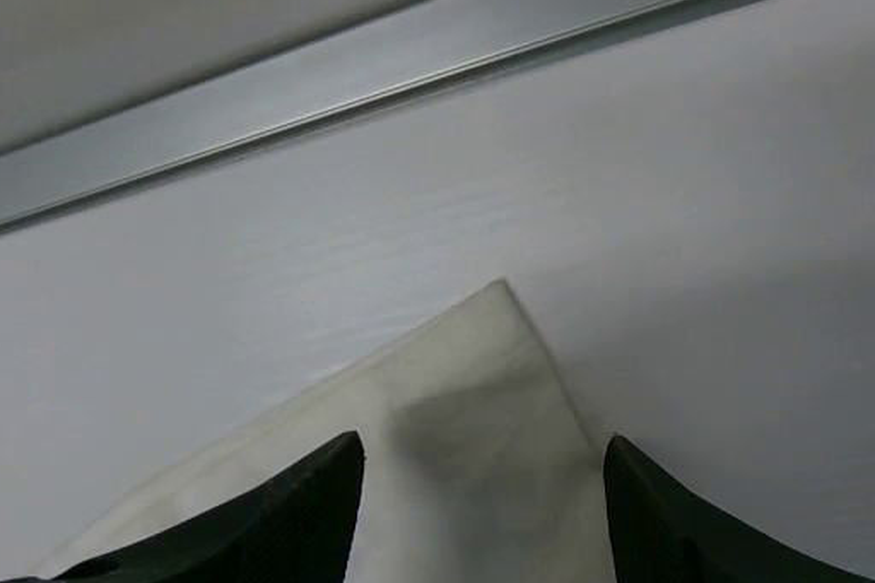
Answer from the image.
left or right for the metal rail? left
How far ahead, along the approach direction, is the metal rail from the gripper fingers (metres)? 0.080
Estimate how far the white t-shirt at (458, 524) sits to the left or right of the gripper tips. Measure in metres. left: 0.006
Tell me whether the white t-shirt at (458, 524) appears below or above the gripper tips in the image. below
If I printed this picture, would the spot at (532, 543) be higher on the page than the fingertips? no
